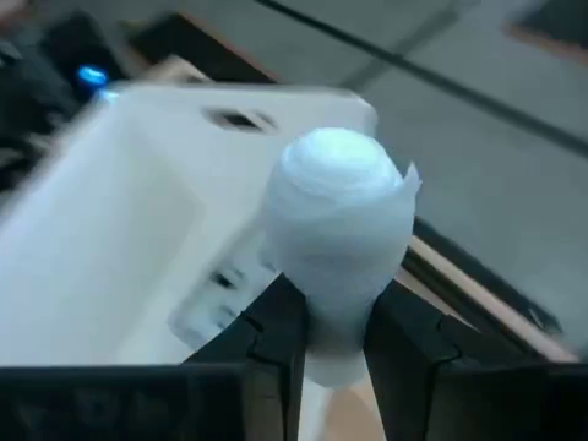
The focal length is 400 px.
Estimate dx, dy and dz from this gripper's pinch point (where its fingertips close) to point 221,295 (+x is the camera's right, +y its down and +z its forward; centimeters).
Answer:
(-10.3, 7.5, 38.8)

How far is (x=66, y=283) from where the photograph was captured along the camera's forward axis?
1.379 ft

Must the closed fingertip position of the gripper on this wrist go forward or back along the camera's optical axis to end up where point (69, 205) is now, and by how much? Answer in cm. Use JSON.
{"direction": "forward", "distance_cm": 30.0}

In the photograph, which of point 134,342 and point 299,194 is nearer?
point 299,194

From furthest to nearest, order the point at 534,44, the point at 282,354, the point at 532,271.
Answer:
the point at 534,44 → the point at 532,271 → the point at 282,354

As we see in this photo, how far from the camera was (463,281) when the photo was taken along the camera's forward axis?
459mm

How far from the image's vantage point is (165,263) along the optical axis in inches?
21.49

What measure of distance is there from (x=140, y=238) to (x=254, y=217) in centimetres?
14.8

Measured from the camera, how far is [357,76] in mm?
2191

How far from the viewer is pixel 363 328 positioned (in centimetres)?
9.4

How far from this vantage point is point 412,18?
97.26 inches

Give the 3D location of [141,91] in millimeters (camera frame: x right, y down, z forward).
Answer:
(-170, -144, 449)

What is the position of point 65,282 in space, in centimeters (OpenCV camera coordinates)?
(-23.7, 6.4, 41.9)

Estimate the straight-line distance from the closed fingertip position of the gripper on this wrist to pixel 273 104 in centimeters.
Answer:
31.5

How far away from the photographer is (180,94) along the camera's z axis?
438 mm

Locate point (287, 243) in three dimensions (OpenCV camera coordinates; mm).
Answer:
(-1, 5, 83)

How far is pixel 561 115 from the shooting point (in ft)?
6.107

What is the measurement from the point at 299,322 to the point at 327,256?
0.57 inches

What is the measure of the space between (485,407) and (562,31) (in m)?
2.818

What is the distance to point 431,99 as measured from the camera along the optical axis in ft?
6.862

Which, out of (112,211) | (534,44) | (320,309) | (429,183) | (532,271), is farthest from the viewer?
(534,44)

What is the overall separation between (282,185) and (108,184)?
16.37 inches

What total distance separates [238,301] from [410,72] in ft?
6.987

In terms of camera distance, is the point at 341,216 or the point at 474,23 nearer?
the point at 341,216

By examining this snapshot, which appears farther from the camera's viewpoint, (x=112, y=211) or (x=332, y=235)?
(x=112, y=211)

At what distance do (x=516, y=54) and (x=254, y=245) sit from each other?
7.465 ft

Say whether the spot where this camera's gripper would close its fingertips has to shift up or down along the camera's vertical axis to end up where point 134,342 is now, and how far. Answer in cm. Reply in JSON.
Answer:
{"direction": "down", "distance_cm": 13.4}
